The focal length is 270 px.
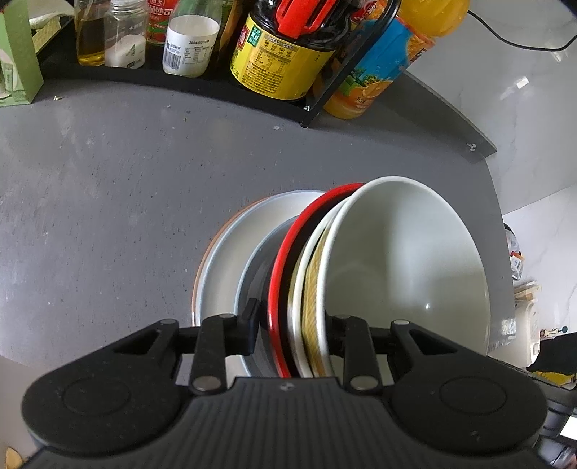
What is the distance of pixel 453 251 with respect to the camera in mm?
166

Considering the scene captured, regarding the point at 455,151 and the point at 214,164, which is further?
the point at 455,151

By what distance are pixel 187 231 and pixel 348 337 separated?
0.563 feet

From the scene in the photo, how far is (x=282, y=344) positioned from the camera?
0.111m

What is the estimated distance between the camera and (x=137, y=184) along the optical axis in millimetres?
206

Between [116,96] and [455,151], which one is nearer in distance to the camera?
[116,96]

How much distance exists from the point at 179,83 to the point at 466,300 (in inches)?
13.12

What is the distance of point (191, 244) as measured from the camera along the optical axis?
214 mm

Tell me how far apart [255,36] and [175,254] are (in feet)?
0.698

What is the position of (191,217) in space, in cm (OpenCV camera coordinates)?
(-8.2, -2.0, 22.0)

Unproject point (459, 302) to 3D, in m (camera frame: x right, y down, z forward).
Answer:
(0.126, 0.045, 0.163)

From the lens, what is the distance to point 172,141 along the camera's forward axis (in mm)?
230

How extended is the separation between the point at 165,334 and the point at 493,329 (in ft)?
1.836

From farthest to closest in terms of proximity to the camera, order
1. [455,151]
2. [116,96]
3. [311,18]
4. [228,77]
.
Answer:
[455,151] → [228,77] → [116,96] → [311,18]

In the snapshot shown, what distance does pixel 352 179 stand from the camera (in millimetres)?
311

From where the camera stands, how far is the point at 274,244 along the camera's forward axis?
18.8 cm

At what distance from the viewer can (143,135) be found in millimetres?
219

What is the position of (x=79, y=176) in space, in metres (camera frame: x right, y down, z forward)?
(-0.188, -0.058, 0.183)

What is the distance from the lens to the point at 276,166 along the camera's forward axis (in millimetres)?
271

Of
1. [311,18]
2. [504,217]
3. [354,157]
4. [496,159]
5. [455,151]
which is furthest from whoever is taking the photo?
[504,217]

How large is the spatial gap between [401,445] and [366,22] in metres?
0.331

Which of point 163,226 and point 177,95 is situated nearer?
point 163,226

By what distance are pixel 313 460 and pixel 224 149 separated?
10.23 inches
